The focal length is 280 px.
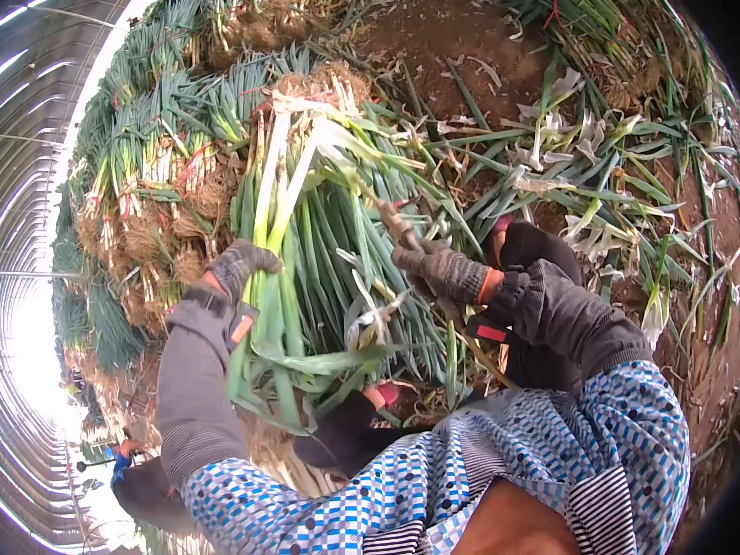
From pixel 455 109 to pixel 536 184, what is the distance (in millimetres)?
373

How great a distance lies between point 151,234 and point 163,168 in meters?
0.273

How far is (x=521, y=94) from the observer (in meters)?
0.704

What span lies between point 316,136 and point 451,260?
13.14 inches

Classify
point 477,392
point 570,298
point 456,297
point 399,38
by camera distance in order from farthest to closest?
point 399,38 > point 477,392 > point 456,297 > point 570,298

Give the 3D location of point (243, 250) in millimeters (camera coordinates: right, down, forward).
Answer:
(-172, -37, 360)

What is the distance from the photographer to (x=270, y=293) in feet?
1.340

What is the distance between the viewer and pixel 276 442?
1.974 ft

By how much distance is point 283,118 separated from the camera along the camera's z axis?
1.415 feet

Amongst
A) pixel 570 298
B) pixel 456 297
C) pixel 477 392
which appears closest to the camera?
pixel 570 298

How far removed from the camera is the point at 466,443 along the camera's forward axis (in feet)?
0.834

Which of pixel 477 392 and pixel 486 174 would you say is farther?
pixel 486 174

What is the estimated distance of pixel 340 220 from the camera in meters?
0.679

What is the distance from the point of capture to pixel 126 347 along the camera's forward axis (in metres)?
1.479

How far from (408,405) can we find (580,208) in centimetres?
81.1

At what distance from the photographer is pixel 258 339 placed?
1.280ft

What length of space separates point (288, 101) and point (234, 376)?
0.471 m

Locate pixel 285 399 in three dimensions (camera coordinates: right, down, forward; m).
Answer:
(-0.134, 0.199, 0.416)

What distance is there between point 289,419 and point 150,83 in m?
1.795

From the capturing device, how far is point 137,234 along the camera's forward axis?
29.67 inches

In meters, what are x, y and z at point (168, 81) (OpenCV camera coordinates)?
(-0.916, -0.932, 0.831)

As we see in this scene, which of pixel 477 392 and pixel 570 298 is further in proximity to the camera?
pixel 477 392

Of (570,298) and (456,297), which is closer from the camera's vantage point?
(570,298)
